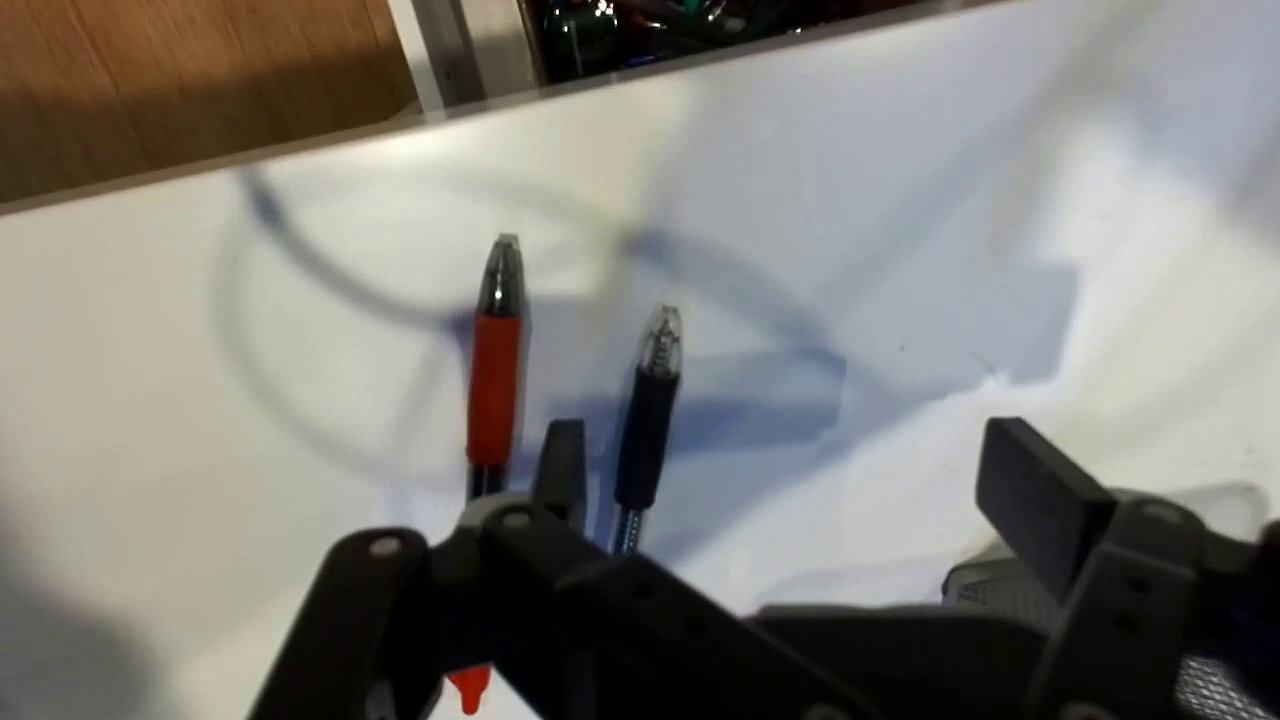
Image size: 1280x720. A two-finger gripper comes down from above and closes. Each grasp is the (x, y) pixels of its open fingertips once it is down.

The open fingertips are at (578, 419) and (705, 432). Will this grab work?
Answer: Yes

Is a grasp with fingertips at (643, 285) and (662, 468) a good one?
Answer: No

